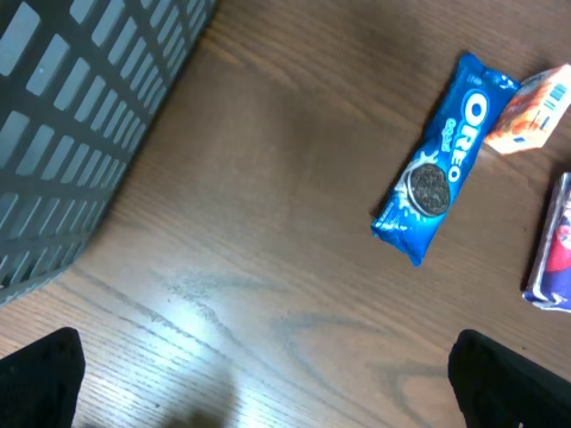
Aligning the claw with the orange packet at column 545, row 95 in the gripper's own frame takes 24 cm right and 2 cm up.
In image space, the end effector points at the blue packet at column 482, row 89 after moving up.
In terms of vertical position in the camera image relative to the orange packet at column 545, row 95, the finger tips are further down.
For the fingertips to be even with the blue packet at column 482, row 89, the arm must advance 30 cm.
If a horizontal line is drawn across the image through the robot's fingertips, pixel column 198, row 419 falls below it.
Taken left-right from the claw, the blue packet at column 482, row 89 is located 20 cm right.
